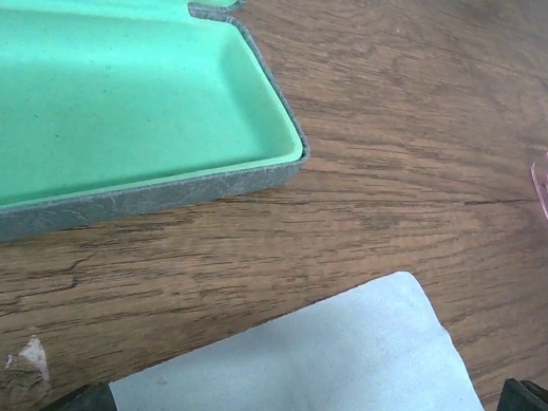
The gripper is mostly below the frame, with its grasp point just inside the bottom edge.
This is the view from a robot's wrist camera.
the cloth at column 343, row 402 side relative to gripper (left/right) = right
the case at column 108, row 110 side relative to gripper (left/right) = left
forward reach from fingertips to the cloth (metres) = 0.03
